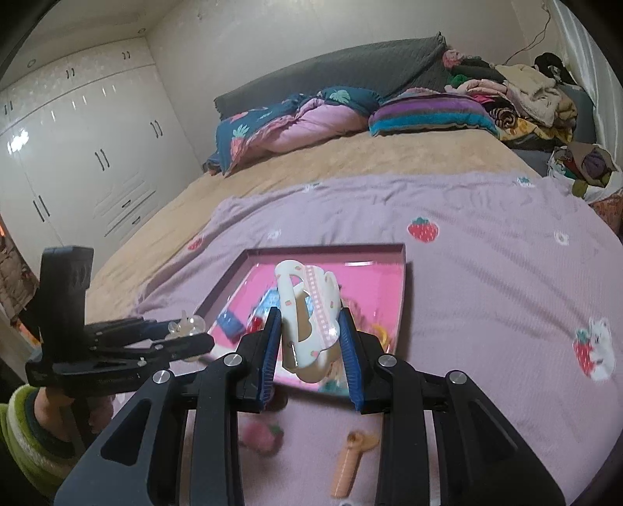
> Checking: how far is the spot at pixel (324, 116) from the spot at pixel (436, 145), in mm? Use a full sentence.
Taking depth into account, the spot at pixel (324, 116) and the spot at pixel (436, 145) are 651 millimetres apart.
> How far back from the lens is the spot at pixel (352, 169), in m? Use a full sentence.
The spot at pixel (352, 169) is at a depth of 0.729 metres.
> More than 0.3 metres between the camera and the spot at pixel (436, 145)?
Yes.
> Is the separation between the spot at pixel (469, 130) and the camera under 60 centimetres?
No.
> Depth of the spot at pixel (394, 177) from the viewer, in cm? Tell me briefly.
The depth of the spot at pixel (394, 177) is 57.5 centimetres.
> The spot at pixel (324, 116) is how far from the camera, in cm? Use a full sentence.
Measured from the camera, the spot at pixel (324, 116) is 111.9 centimetres away.
